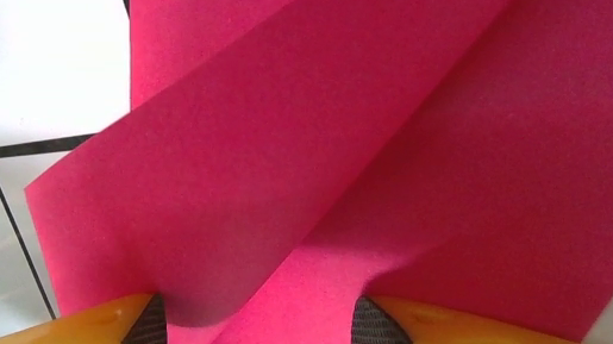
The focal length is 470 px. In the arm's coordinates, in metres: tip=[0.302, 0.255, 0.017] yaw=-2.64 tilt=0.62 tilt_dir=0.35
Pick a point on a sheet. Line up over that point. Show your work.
Sheet: pixel (354, 89)
Where the gripper would land: (290, 291)
Offset right in the picture ≈ 0.012 m
Offset up in the picture ≈ 0.046 m
Picture right, in the arm's axes = (cos(yaw), sin(yaw)) = (cos(-2.64), sin(-2.64)) = (-0.877, -0.481)
Picture up, in the arm's axes = (-sin(yaw), cos(yaw)) = (0.481, -0.877)
Move = offset right * picture right + offset up * picture up = 0.012 * (-0.877, -0.481) + 0.046 * (0.481, -0.877) = (0.012, -0.046) m
Goal = tip + move = (0.302, 0.255) + (0.012, -0.046) = (0.314, 0.209) m
Length of the move = sqrt(0.012^2 + (-0.046)^2) = 0.048 m
Lined up already (within 0.02 m)? 0.048 >= 0.02, so no
